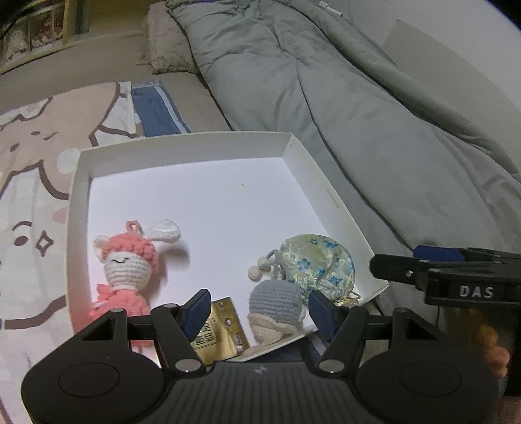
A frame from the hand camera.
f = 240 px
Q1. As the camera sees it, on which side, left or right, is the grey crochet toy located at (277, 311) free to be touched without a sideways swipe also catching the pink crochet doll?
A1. Right

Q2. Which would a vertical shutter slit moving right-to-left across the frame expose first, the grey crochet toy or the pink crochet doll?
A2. The grey crochet toy

